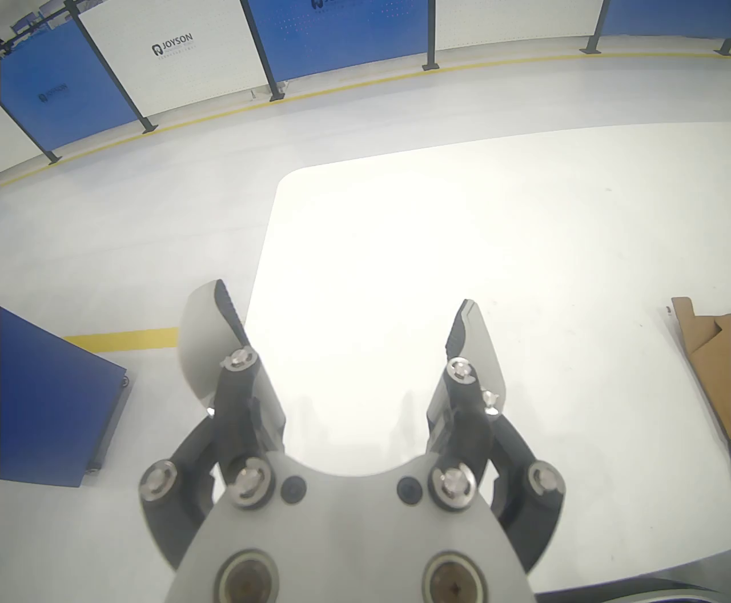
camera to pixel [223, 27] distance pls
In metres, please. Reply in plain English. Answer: About 2.11 m from the camera.
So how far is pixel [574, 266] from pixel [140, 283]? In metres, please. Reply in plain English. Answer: It's about 1.85 m.
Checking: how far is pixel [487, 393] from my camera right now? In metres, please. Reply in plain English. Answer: 0.09 m from the camera.
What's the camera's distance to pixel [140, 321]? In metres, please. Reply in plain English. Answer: Roughly 1.31 m.
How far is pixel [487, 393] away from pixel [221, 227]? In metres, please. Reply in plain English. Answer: They're about 1.81 m apart.
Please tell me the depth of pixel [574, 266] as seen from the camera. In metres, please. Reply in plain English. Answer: Its depth is about 0.32 m.
